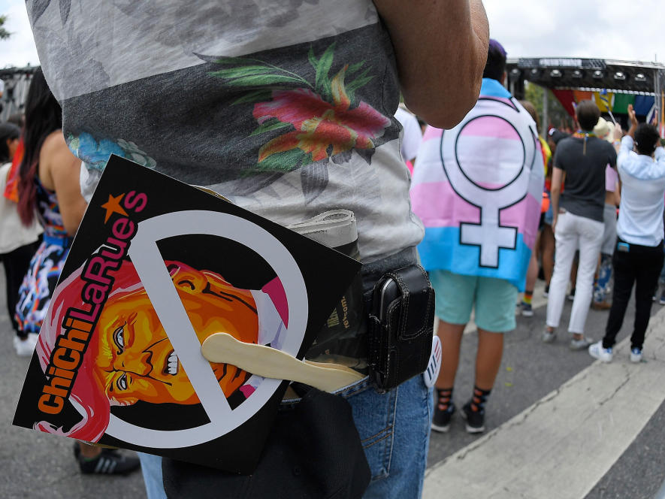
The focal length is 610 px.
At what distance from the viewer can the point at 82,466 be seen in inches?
110

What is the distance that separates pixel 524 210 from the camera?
2.79m

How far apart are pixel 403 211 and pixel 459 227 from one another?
1968 mm

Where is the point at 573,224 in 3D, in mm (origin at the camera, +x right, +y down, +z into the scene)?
(1828, -191, 4661)

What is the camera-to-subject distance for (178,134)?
780 mm

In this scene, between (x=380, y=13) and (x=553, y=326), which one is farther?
(x=553, y=326)

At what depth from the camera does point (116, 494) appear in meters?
2.65

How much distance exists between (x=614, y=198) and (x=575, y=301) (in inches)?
32.3

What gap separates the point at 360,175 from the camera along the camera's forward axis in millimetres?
851

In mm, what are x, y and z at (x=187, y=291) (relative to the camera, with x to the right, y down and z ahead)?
(-168, 49, 705)

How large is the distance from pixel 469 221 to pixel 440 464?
45.0 inches

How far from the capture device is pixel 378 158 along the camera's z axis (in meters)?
0.88

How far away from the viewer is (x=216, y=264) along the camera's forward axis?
706 millimetres

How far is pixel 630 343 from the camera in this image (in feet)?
14.2

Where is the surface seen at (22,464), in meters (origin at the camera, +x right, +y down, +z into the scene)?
(-1.48, 1.03, 2.90)

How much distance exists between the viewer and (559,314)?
4648 mm

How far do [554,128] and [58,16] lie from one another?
21.9 feet

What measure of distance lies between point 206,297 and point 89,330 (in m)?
0.13

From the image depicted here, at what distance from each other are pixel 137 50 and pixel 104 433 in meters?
0.47

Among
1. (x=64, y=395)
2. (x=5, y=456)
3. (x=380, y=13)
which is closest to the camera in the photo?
(x=64, y=395)

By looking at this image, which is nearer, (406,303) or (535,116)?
(406,303)

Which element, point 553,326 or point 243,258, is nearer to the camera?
point 243,258

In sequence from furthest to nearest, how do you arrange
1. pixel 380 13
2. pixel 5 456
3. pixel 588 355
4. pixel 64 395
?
pixel 588 355, pixel 5 456, pixel 380 13, pixel 64 395
